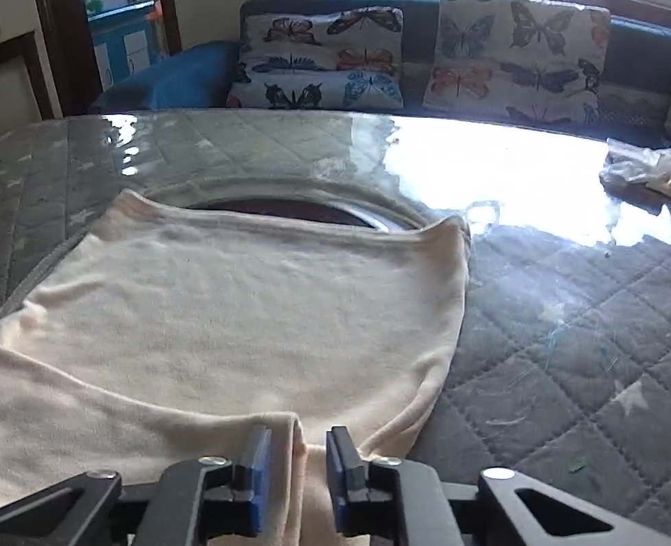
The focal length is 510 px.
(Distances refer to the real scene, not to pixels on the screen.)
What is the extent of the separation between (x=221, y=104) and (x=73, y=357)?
161.3 centimetres

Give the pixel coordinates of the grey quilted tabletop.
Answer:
(604, 389)

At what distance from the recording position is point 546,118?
5.091 feet

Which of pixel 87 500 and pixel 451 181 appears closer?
pixel 87 500

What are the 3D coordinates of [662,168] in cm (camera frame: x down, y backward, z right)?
(-10.8, -41.6, 32.1)

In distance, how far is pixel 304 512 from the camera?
0.142m

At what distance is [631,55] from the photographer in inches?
57.97

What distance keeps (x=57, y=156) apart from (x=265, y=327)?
1.509 ft

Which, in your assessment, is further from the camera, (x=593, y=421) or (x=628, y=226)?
(x=628, y=226)

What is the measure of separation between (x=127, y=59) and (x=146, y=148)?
124.13 inches

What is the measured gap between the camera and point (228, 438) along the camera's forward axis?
0.184 metres

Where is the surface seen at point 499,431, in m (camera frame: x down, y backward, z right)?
(0.071, -0.216, 0.076)

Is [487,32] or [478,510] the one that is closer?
[478,510]

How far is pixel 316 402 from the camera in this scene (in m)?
0.237

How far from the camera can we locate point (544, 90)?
1.534 meters

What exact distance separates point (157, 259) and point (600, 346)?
0.295m

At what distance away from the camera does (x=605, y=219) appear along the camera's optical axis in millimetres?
372

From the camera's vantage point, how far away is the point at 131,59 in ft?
10.357
